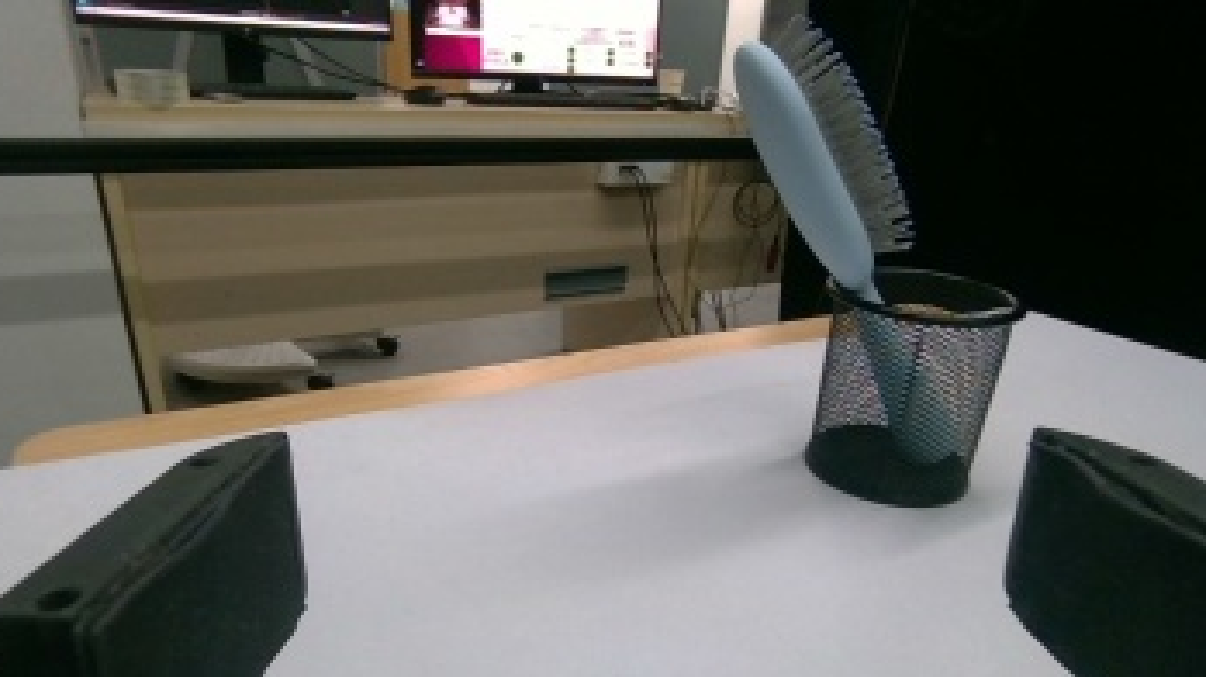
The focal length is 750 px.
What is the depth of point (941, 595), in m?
0.30
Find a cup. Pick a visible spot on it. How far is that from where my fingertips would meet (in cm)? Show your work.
Where the fingertips would meet: pixel (636, 464), depth ≈ 11.4 cm
Cup: pixel (917, 347), depth ≈ 33.3 cm
Forward = object depth - fingertip depth = 33.3 - 11.4 = 21.9 cm
Right of the fingertips ≈ 14.4 cm
Down from the fingertips ≈ -3.8 cm
Straight-line distance = sqrt(forward^2 + right^2 + down^2) = sqrt(21.9^2 + 14.4^2 + (-3.8)^2) = 26.5 cm
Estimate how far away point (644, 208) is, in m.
1.68
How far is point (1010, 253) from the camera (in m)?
1.48
